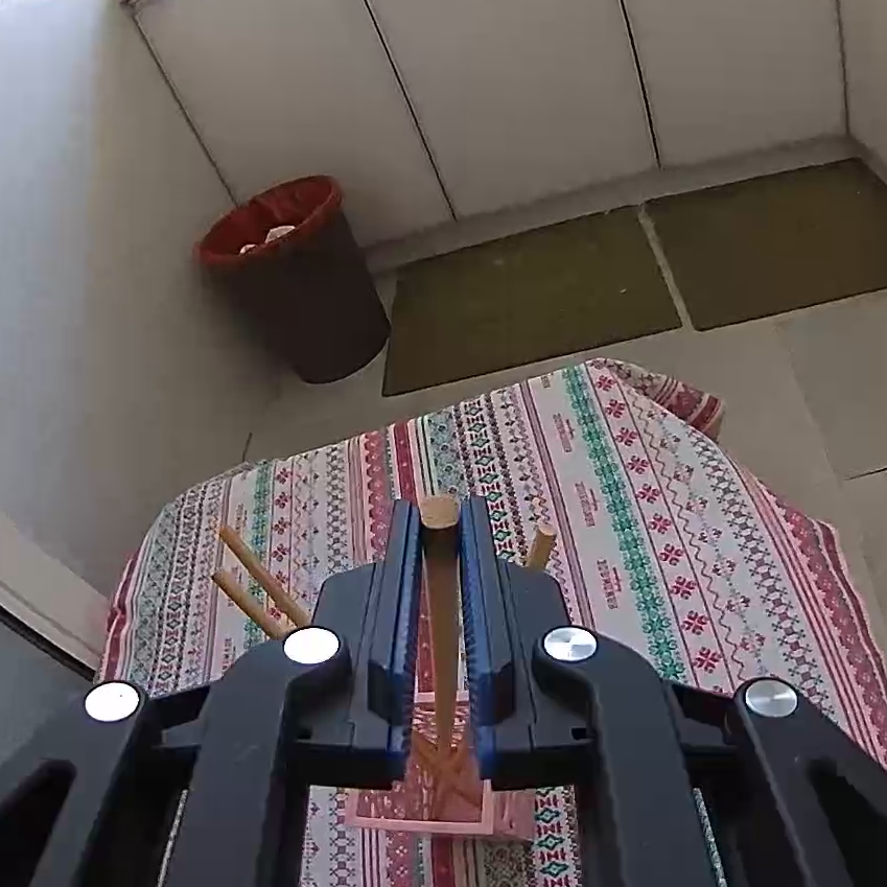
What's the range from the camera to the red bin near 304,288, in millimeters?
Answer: 1002 mm
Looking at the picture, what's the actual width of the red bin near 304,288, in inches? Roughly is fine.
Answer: 9 in
